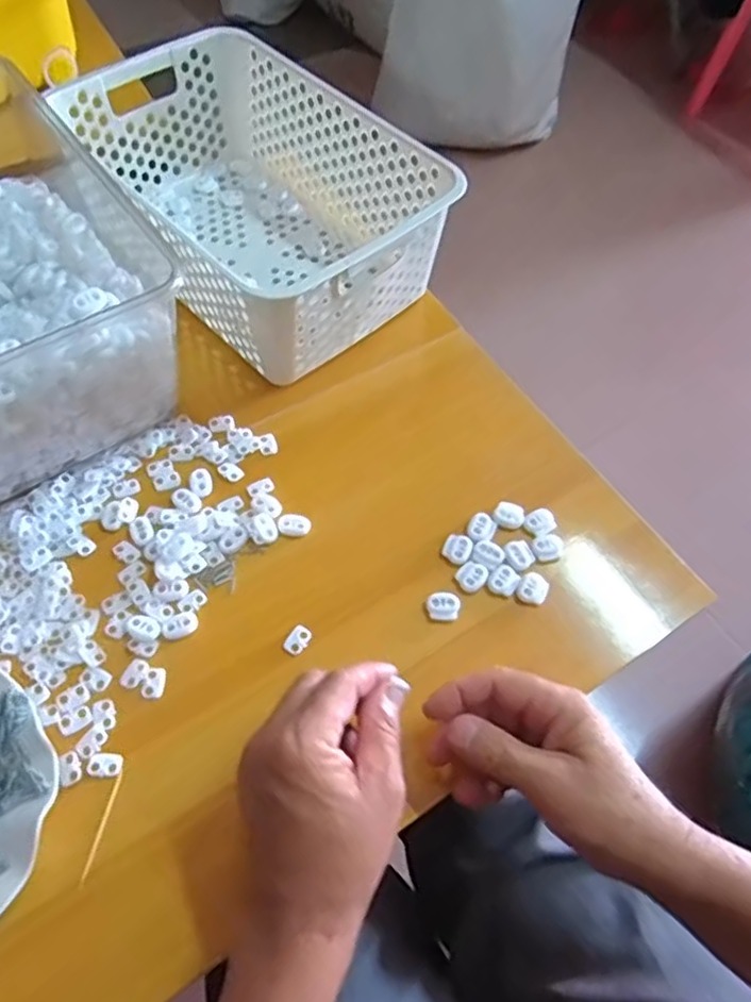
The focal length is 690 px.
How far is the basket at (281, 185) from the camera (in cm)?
58.6
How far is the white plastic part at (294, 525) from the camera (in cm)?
48.9
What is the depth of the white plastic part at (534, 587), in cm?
47.1
